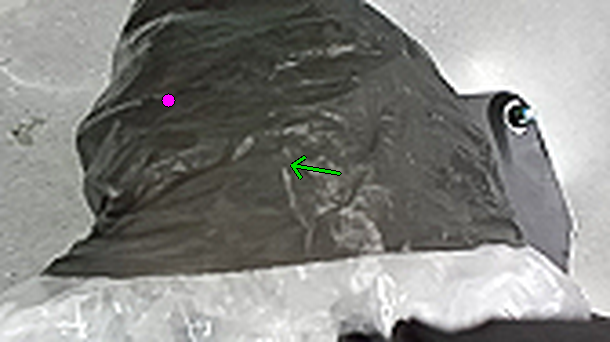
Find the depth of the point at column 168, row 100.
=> 16.4 centimetres.
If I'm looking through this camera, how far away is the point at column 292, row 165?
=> 13.5 centimetres.
